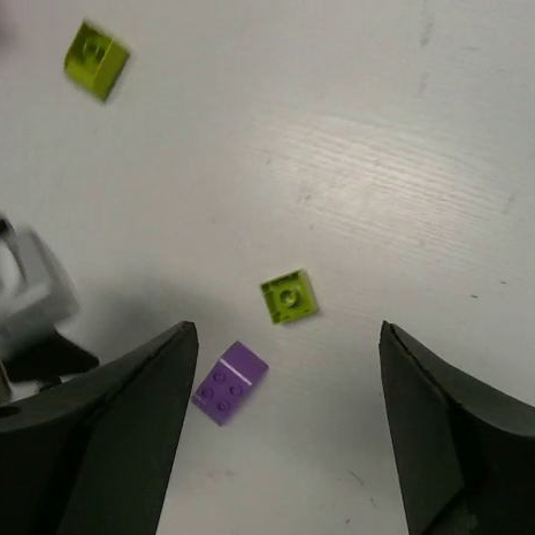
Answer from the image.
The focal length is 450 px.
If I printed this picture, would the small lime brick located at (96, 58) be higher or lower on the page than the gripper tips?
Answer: higher
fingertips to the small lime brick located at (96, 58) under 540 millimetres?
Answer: yes
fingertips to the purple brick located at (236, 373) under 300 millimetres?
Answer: yes
